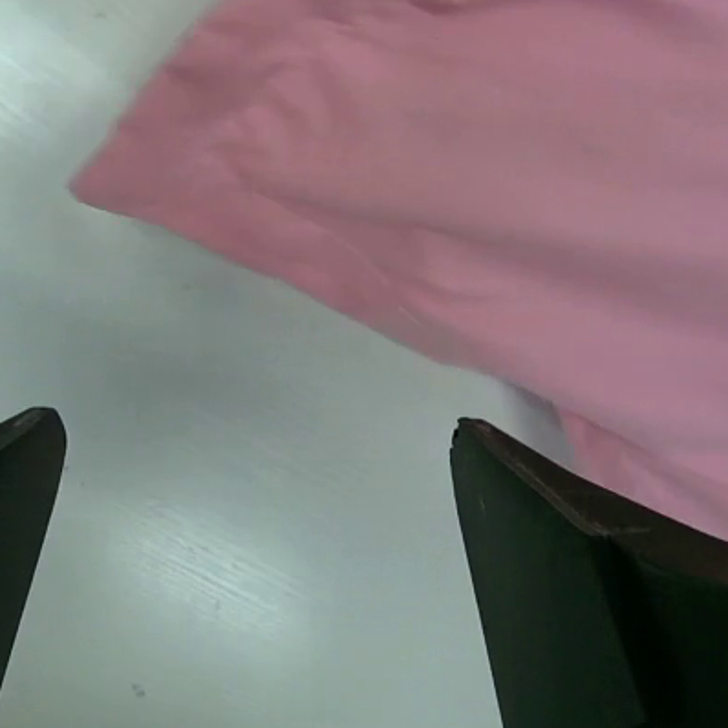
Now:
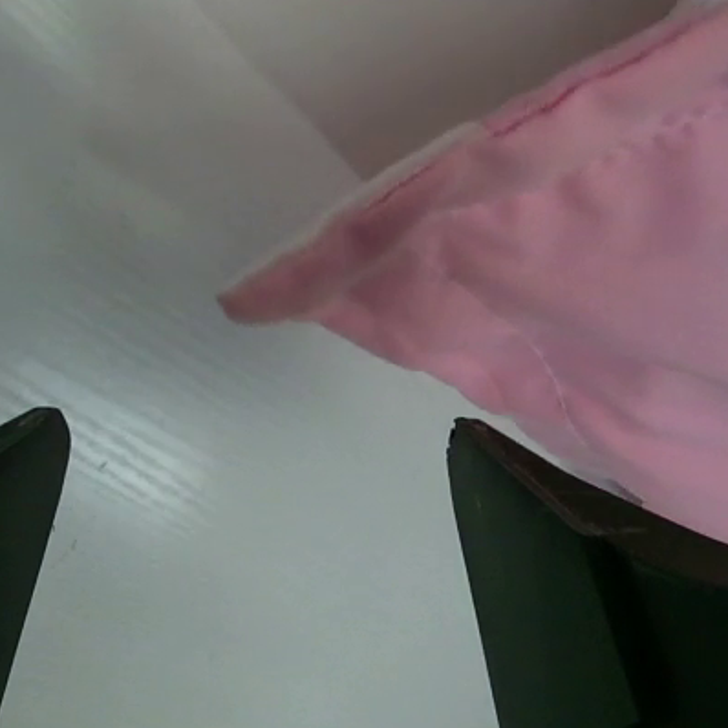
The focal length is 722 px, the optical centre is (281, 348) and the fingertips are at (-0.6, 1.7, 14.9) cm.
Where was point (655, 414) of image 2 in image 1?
[441, 276]
